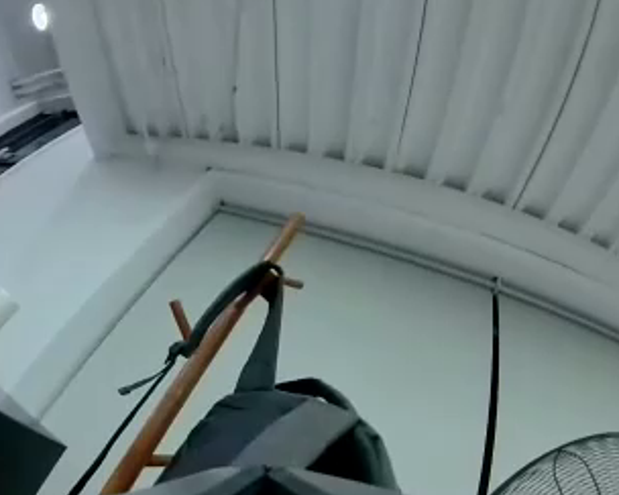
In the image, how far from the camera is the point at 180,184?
6.298 feet

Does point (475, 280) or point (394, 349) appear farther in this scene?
point (475, 280)

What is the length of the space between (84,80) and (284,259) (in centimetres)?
212.3

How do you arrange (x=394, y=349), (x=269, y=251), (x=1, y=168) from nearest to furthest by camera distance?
(x=269, y=251) < (x=394, y=349) < (x=1, y=168)

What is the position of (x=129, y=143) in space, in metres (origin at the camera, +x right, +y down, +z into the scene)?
(-1.442, -0.920, 2.301)

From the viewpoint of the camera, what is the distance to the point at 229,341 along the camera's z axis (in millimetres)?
1284

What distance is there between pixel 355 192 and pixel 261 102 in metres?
0.811

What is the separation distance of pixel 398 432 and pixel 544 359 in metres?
0.924

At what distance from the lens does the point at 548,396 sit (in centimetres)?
116.1

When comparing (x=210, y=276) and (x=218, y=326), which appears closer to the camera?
(x=218, y=326)

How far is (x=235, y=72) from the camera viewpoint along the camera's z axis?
71.76 inches

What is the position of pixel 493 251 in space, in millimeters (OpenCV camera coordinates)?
(1014, -12, 1615)

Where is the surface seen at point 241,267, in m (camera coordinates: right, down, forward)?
(-0.372, 0.105, 1.654)

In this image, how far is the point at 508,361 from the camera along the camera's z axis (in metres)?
1.295

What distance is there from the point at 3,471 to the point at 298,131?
2.076m

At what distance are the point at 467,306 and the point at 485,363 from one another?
1.127 feet

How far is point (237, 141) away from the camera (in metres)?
2.160

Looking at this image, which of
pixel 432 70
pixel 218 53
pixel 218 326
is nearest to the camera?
pixel 218 326

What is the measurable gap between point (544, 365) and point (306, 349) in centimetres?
121.1

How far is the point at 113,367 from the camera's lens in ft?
3.680

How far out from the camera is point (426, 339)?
136.4cm

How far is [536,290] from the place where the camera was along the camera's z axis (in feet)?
5.275

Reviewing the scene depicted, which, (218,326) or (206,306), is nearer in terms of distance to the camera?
(218,326)
